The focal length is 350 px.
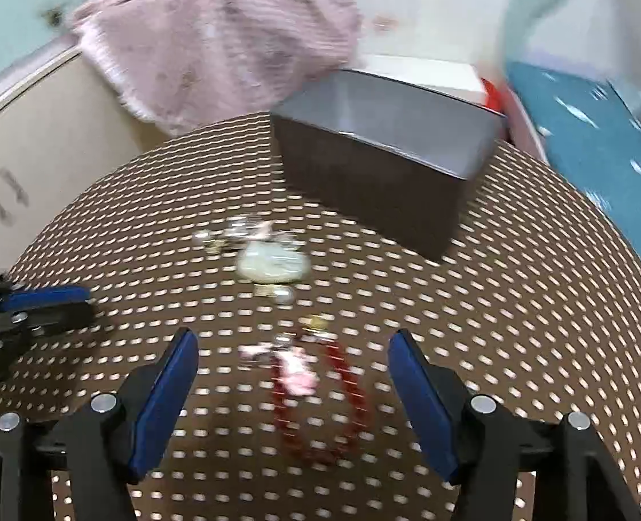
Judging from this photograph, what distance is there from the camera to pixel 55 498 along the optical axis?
0.126 m

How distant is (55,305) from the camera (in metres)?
0.160

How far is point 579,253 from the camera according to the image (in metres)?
0.216

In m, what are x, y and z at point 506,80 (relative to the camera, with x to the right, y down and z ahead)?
(0.739, -0.680, 1.106)

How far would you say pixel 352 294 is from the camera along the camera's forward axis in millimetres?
214

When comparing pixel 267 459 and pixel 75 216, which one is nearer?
pixel 267 459

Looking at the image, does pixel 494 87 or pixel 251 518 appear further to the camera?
pixel 494 87

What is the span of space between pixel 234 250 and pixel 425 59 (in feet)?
4.541

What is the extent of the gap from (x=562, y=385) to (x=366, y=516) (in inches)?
5.08

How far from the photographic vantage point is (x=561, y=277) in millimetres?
205

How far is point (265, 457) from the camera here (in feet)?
0.509

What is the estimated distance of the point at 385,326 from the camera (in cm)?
19.8

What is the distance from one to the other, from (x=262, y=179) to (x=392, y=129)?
0.130 meters

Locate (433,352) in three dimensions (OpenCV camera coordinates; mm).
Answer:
(63, 51, 185)

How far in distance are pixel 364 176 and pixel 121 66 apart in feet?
3.042

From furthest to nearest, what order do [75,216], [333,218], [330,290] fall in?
[75,216]
[333,218]
[330,290]

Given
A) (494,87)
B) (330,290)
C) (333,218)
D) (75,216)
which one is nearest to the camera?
(330,290)

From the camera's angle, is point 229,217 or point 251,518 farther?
point 229,217

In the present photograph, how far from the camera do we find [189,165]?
0.316m

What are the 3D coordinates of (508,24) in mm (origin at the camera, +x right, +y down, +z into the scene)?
(762, -897, 1008)

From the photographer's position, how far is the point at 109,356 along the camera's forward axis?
0.631ft

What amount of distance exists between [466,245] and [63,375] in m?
0.289

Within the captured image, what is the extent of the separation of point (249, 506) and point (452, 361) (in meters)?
0.130
